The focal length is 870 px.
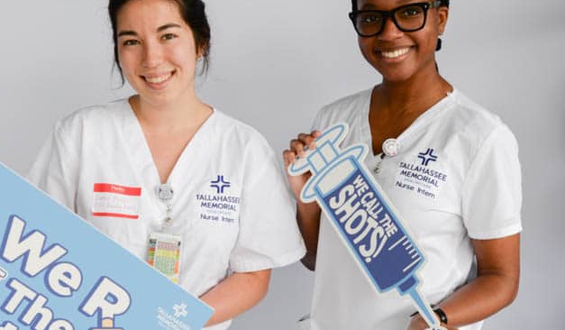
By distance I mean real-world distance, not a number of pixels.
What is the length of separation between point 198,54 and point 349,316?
641 mm

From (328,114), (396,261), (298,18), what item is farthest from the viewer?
(298,18)

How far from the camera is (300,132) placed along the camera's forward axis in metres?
2.56

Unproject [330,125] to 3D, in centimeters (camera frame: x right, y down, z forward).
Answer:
(11, -9, 200)

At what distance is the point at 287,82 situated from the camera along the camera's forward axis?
2.56 metres

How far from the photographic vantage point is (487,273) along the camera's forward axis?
71.3 inches

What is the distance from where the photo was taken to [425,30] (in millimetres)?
1797

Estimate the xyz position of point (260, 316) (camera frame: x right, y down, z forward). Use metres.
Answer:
(-0.06, 0.45, 2.58)

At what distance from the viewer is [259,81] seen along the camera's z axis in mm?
2555

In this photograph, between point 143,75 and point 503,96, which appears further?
point 503,96

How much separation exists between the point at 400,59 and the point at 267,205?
0.41 meters

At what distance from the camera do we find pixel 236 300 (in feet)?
5.95

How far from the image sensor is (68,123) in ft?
6.05

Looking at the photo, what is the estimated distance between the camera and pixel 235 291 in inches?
71.7

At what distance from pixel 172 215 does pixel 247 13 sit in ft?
3.03

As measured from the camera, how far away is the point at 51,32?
2.53 m

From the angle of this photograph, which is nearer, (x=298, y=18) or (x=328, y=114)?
(x=328, y=114)

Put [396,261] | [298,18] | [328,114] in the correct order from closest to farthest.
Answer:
[396,261] < [328,114] < [298,18]

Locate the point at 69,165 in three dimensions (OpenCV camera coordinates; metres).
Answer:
(-0.45, 0.00, 1.81)

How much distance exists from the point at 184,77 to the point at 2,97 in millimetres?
975

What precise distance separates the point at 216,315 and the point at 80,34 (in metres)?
1.12

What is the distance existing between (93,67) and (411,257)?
4.21ft

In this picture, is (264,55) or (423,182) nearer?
(423,182)
